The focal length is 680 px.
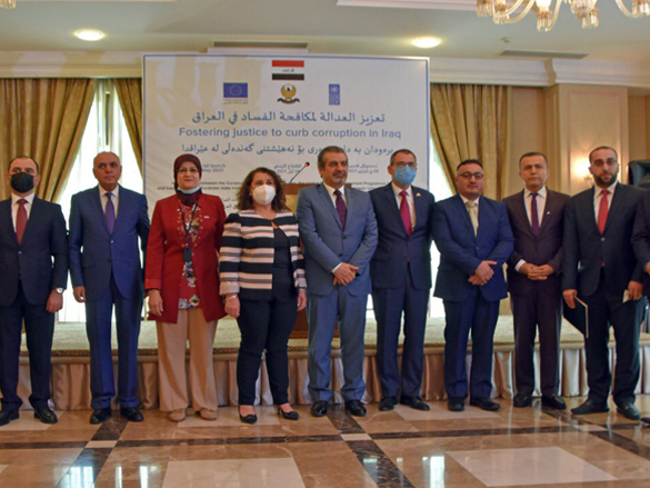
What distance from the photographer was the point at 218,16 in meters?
6.07

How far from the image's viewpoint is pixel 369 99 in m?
7.01

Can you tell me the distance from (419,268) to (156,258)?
5.03 feet

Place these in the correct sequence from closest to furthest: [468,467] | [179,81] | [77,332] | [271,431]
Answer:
[468,467], [271,431], [77,332], [179,81]

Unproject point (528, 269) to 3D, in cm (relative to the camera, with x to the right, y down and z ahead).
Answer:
(120, 15, 411)

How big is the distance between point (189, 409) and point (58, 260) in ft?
3.91

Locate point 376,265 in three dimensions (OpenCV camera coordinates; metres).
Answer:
(0.30, 0.13, 4.11)

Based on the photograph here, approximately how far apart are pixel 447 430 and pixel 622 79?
5.71 meters

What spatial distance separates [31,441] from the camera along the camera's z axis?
11.2 feet

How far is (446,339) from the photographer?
424 centimetres

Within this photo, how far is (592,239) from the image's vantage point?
3994mm

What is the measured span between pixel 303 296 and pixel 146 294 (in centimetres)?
90

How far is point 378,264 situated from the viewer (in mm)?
4101

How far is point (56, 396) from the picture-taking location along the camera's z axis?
4.14 m

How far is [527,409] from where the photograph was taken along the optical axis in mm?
4173

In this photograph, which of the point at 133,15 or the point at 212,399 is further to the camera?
the point at 133,15

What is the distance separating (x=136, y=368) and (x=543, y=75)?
584cm

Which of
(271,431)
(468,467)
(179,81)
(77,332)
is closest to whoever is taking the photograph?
(468,467)

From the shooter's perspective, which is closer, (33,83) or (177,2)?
(177,2)

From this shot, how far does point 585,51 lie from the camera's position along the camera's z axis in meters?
7.31

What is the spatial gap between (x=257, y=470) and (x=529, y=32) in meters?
5.25

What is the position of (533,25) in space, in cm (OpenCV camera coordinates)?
(191, -201, 641)

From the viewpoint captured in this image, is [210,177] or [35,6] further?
[210,177]
